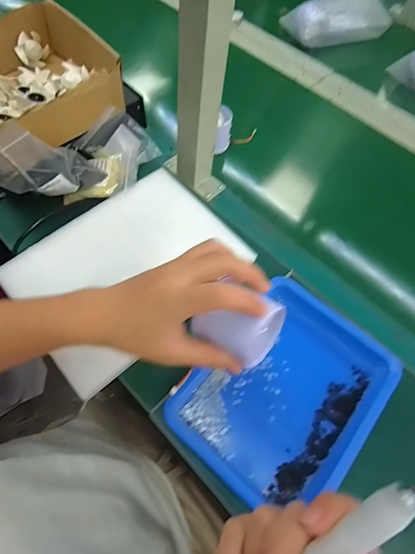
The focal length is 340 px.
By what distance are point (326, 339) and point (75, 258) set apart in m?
0.333

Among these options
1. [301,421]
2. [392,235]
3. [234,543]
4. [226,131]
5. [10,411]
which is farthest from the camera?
[10,411]

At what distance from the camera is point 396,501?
0.501ft

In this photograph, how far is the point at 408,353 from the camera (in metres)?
0.467

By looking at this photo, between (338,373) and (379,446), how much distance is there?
12.6 centimetres

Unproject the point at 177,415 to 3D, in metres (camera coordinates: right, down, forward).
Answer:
(-0.033, 0.147, 0.359)

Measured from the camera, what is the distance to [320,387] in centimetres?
38.4

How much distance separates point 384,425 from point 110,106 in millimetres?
550

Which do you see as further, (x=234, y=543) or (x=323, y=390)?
(x=323, y=390)

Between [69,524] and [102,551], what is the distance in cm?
3.5

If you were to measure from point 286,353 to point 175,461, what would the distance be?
9.70 inches

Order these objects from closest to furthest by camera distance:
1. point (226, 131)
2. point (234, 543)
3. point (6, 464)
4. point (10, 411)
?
point (234, 543) < point (6, 464) < point (226, 131) < point (10, 411)

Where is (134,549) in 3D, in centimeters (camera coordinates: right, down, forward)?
(-6.6, 24.5, 30.2)

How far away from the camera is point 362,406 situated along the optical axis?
0.370m

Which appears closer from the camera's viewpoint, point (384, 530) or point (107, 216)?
point (384, 530)

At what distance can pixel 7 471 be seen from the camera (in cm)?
26.5

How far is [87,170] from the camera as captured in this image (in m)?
0.444

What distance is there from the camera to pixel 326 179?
0.834 metres

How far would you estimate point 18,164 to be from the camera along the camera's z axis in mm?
388

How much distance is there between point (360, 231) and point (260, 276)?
2.129ft

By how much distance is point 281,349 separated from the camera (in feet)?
1.313

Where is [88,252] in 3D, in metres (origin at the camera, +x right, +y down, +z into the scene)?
(-0.159, -0.033, 0.442)

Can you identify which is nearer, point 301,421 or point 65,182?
point 301,421
